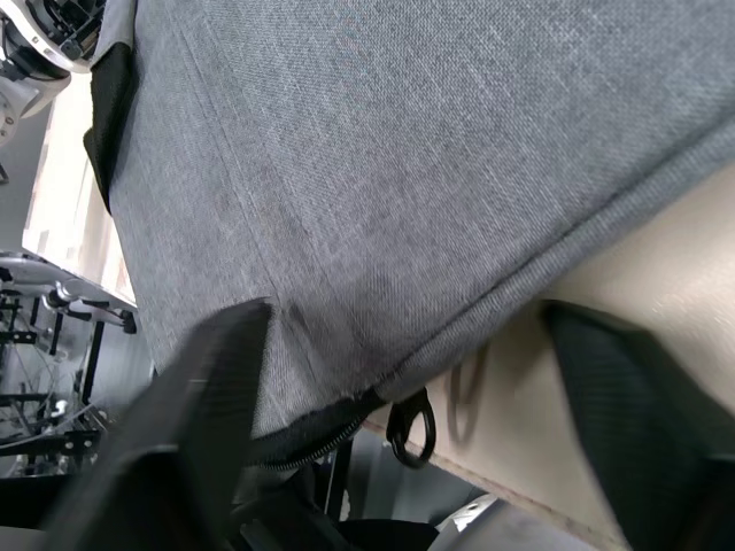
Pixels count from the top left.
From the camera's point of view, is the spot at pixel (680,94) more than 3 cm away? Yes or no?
yes

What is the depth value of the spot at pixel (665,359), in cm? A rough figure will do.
around 7 cm

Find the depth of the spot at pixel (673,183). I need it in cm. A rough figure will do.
around 6 cm

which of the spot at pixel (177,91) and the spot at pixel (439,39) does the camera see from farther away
the spot at pixel (177,91)

